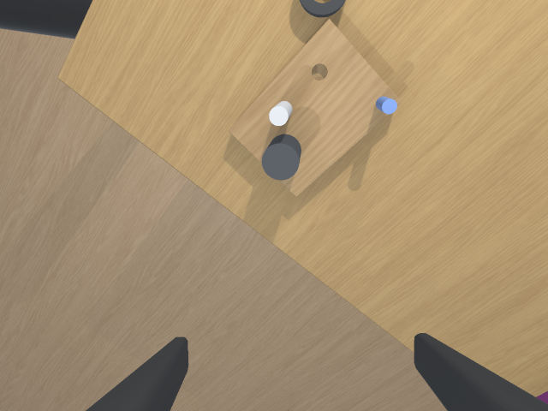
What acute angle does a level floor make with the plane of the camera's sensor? Approx. 23°
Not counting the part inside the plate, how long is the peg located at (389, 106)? Approx. 3.6 centimetres
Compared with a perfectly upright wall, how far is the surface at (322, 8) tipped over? Approx. 90°
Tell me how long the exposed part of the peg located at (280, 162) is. Approx. 5.4 centimetres
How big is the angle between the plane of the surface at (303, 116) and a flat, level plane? Approx. 0°
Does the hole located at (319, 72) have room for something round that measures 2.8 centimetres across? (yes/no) No
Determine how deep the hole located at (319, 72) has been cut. Approx. 0.7 centimetres
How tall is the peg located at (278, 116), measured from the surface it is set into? Approx. 6.2 centimetres
